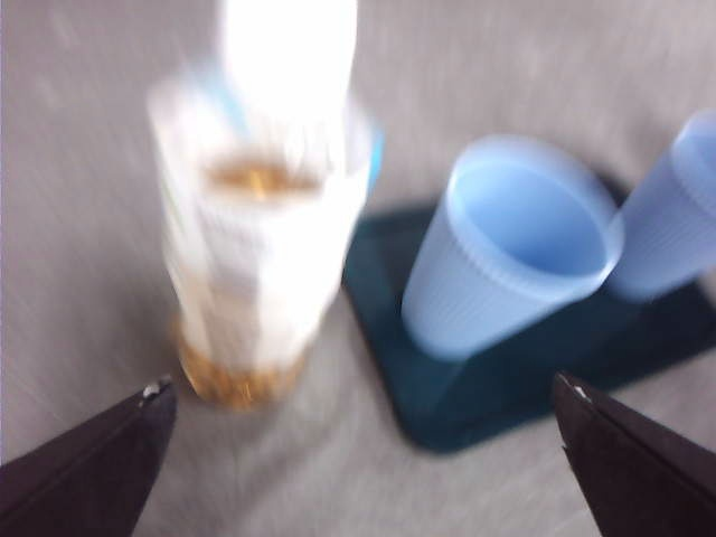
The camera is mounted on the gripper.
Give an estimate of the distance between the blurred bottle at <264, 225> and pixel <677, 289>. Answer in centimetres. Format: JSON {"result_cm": 35.4}
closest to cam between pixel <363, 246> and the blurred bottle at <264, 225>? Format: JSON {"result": "blurred bottle at <264, 225>"}
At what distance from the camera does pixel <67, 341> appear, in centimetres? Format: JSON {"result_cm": 25.7}
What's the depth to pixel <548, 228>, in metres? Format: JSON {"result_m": 0.261}
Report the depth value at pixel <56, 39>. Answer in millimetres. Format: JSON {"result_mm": 357}
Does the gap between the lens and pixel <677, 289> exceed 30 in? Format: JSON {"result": false}
